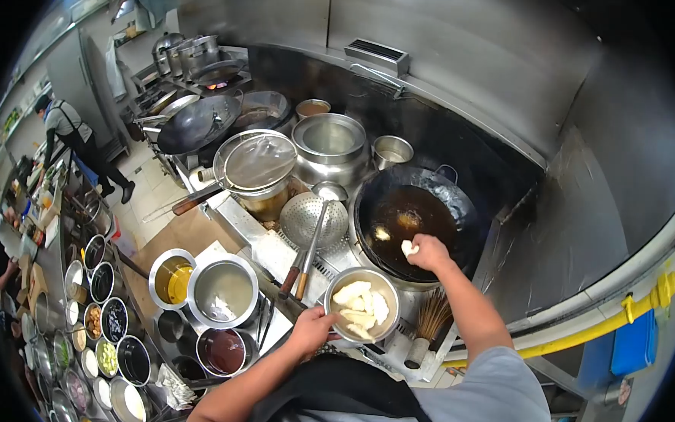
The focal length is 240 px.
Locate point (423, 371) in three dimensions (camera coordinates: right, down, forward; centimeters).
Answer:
(25.5, 47.4, 53.7)

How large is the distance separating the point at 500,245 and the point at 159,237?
7.228 ft

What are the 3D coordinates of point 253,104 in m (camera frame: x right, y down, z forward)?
(-0.501, -0.637, 1.228)

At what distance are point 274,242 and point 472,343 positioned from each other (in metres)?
0.63

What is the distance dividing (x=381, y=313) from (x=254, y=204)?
0.54 m

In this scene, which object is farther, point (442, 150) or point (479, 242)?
point (442, 150)

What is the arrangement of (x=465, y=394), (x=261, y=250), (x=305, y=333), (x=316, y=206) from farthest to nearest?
(x=316, y=206)
(x=261, y=250)
(x=305, y=333)
(x=465, y=394)

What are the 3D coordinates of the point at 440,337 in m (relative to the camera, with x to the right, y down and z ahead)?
(0.344, 0.422, 0.644)

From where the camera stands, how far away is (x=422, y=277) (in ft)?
2.20

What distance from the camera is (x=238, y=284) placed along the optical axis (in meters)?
0.88

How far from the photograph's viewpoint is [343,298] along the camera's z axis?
18.63 inches

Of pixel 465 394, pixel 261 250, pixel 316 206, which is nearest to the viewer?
pixel 465 394

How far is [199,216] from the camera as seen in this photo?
1503mm

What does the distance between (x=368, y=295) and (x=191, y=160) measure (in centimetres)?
88.4

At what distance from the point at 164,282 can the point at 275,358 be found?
804mm

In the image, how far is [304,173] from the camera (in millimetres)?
968

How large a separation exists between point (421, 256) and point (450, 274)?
10.6 centimetres

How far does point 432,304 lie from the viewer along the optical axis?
2.144ft

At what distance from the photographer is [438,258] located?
1.657 ft

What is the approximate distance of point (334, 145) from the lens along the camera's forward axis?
41.40 inches

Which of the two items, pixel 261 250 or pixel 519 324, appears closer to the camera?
pixel 519 324

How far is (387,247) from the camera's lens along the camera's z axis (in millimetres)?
709

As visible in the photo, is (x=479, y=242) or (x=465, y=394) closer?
(x=465, y=394)
